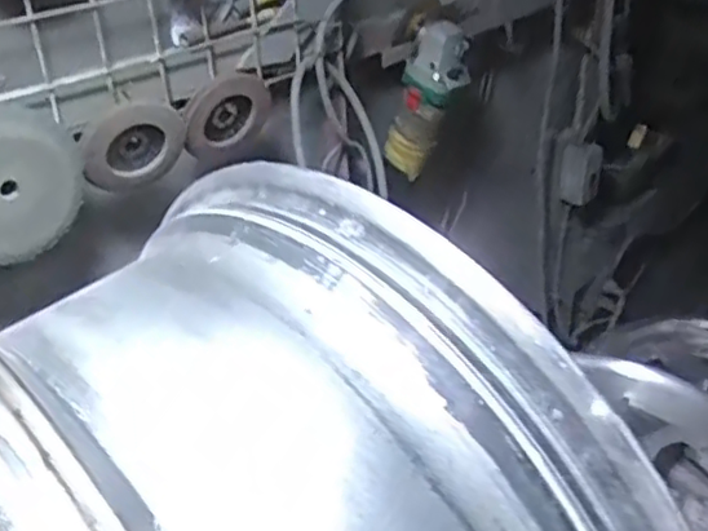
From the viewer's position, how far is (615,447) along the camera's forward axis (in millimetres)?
322

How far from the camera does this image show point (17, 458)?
0.264 meters

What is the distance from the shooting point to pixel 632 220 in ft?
4.928

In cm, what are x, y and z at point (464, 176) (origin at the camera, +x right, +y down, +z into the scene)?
(16.8, -13.6, 115.7)

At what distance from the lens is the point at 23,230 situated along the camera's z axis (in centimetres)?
59.5

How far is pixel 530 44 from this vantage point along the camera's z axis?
1012 mm

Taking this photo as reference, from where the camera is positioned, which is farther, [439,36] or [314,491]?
[439,36]

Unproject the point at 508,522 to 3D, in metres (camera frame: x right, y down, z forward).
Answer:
(0.063, 0.106, 0.315)

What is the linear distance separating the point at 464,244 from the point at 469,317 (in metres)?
0.906

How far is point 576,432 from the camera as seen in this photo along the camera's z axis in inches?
12.96

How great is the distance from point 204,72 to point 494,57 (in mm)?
471

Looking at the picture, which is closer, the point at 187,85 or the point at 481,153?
the point at 187,85

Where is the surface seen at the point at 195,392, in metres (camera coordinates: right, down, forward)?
(-0.069, 0.055, 0.327)

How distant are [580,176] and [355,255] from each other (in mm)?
946

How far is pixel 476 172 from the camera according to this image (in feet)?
3.796

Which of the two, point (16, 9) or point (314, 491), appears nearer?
point (314, 491)

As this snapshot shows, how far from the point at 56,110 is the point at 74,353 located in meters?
0.320

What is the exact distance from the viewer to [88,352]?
0.344 meters

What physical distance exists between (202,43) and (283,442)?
18.09 inches

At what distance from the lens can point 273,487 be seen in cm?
29.9

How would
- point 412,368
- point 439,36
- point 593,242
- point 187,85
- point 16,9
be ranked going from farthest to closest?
1. point 593,242
2. point 439,36
3. point 187,85
4. point 16,9
5. point 412,368

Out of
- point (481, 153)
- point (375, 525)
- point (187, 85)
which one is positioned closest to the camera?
point (375, 525)

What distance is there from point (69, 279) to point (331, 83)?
32.9 cm
